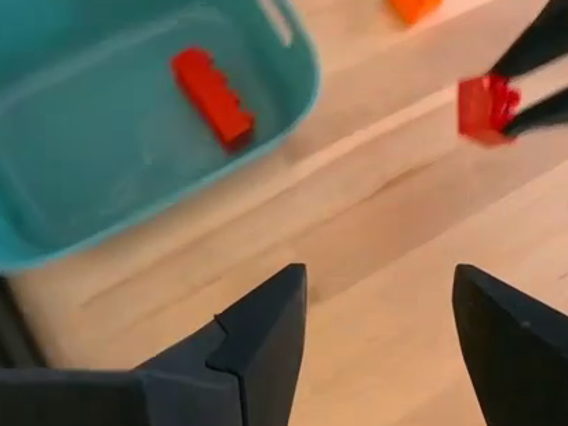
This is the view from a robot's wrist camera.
(1) What distance separates the spot at [243, 54] from the camera?
Solution: About 32.6 cm.
(2) what is distance of the spot at [419, 237] to the camera
Solution: About 31.8 cm.
(3) What depth would a depth sensor at the camera report for the spot at [426, 382]?
Solution: About 30.3 cm.
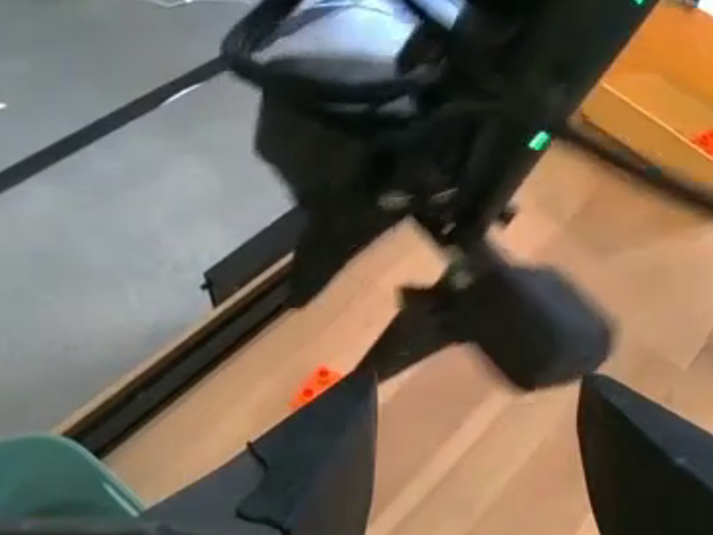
(4) What distance separates the spot at [119, 135] from the camera?
Solution: About 188.6 cm.
(5) what is distance of the spot at [151, 310] to the camera
Solution: About 148.5 cm.
(6) What depth would a depth sensor at the camera report for the spot at [425, 115]?
Solution: About 21.9 cm.
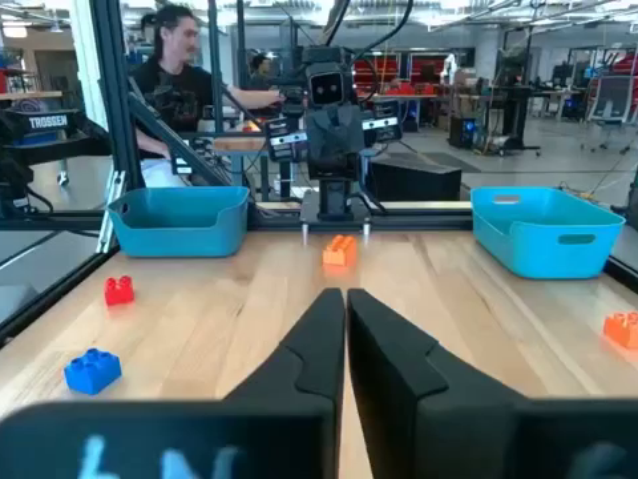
(7) What distance separates the spot at [318, 53] from the camera?
Solution: About 60.2 cm.
(8) what is distance of the spot at [578, 64] to the camera
Solution: About 465.3 cm.
(9) What depth would a depth sensor at the camera report for the spot at [604, 121]?
Solution: About 471.5 cm.
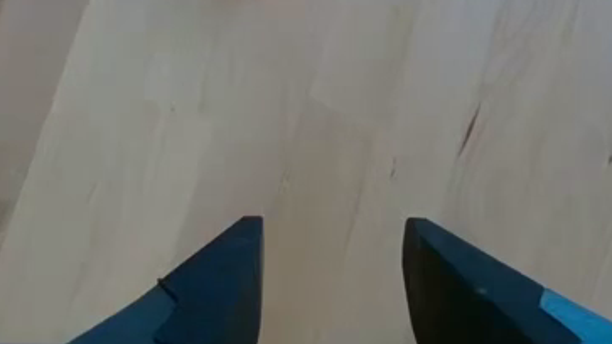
(10) What distance separates the spot at [127, 233] from the camera?
Solution: About 31.2 cm.
(11) what is distance of the spot at [42, 206] to the camera
Solution: About 30.8 cm.
(12) What depth would a depth sensor at the camera report for the spot at [282, 16]?
Solution: About 32.4 cm.
